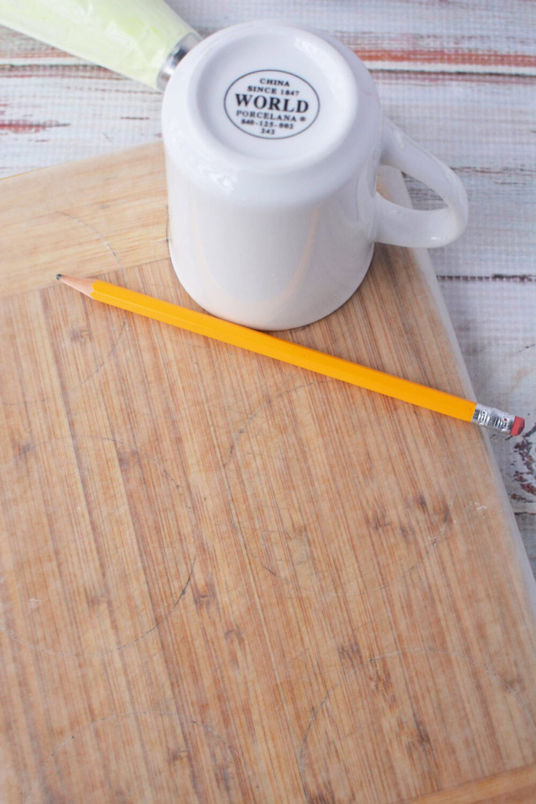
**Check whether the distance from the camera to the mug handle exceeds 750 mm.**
no

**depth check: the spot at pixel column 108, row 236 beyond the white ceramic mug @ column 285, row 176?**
yes

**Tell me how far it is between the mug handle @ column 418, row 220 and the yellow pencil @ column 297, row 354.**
approximately 70 mm

